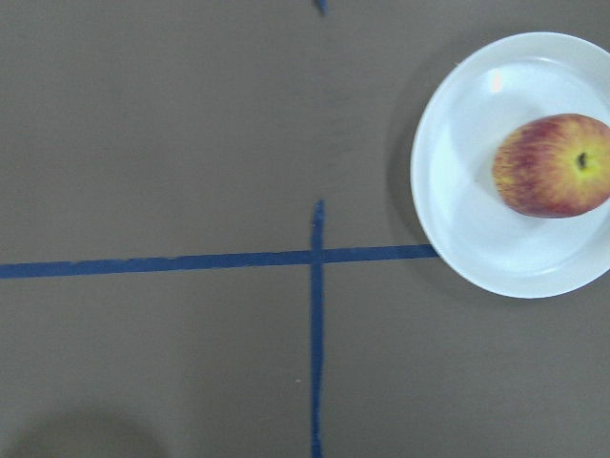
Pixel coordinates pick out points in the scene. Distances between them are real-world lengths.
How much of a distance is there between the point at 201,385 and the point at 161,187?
14.1 centimetres

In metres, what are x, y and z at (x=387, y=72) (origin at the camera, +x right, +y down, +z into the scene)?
(0.058, -0.111, 0.309)

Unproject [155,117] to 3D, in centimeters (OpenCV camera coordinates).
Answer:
(-10.0, -7.6, 29.7)

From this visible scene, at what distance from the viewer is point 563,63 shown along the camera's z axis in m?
0.306

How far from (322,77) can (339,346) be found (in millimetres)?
190

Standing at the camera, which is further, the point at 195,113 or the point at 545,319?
the point at 545,319

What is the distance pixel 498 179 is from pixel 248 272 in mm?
187

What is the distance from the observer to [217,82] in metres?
0.299

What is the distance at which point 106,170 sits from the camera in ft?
0.972

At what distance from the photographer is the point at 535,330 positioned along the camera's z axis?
13.05 inches

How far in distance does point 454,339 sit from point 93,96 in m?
0.303

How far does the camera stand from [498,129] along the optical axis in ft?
1.016

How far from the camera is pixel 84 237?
29.8 centimetres

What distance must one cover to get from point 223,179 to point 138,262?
8.1 cm

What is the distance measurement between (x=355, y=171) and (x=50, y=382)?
0.256 meters

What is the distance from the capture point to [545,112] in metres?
0.310

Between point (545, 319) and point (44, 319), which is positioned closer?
point (44, 319)

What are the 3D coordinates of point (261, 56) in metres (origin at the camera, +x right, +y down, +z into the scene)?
(-0.030, -0.118, 0.301)

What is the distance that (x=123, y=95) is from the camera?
0.294 meters

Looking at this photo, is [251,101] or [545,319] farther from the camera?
[545,319]

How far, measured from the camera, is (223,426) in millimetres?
315
